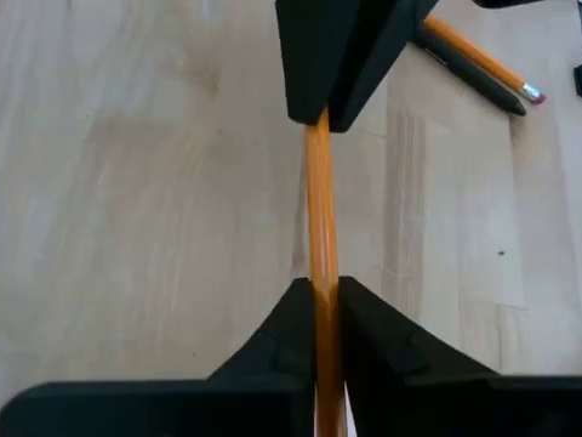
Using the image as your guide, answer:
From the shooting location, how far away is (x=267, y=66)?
190mm

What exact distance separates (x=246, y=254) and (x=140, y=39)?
10.4 cm

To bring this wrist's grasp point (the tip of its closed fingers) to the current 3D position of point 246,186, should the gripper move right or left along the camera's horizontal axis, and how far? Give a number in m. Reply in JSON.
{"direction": "left", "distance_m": 0.027}

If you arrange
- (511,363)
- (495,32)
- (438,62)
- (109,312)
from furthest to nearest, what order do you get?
(495,32) > (438,62) > (511,363) > (109,312)

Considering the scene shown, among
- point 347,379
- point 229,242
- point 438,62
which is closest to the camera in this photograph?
point 347,379

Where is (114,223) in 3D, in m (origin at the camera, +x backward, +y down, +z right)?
(-0.144, 0.002, -0.065)

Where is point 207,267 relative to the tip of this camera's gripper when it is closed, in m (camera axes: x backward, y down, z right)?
(-0.043, -0.001, -0.040)

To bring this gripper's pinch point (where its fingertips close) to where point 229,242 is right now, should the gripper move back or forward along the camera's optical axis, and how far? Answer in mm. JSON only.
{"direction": "forward", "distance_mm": 49}

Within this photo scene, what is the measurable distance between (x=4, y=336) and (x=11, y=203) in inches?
1.76

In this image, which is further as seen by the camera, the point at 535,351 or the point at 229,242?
the point at 535,351

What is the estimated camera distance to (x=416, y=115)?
0.218 metres

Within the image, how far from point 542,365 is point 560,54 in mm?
228

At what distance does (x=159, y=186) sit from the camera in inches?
6.08

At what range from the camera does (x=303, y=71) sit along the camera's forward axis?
0.103m

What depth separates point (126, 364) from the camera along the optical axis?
0.435ft

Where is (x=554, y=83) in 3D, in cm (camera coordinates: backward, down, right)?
(-27.9, -9.5, 18.5)

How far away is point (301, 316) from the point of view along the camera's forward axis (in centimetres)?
8.0

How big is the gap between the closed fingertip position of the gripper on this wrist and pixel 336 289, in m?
0.013

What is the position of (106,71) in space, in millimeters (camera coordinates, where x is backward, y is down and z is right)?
(-160, -60, -76)

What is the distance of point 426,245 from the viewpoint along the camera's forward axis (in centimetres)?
19.5

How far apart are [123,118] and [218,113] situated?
40 millimetres

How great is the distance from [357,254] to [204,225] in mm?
70

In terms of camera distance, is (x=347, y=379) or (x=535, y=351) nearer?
(x=347, y=379)

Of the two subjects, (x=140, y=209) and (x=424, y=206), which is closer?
(x=140, y=209)

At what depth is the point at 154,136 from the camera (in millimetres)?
159

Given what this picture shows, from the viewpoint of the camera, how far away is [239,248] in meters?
0.159

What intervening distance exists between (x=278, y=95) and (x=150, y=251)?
94 millimetres
